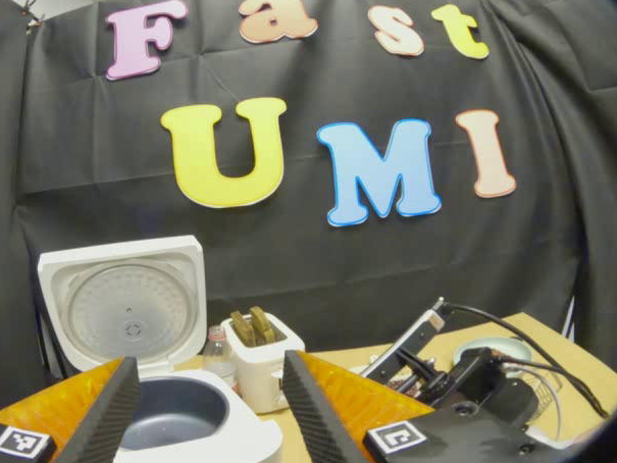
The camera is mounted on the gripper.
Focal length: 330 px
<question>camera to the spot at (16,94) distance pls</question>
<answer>In camera coordinates, the spot at (16,94) has a depth of 64.6 centimetres.</answer>
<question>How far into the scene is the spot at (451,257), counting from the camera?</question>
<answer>From the lens, the spot at (451,257) is about 92.5 centimetres away.</answer>
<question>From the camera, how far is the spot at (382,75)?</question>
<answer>The scene depth at the spot at (382,75) is 88.5 centimetres.</answer>
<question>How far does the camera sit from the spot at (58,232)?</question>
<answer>The estimated depth of the spot at (58,232) from the camera is 74.8 centimetres.</answer>
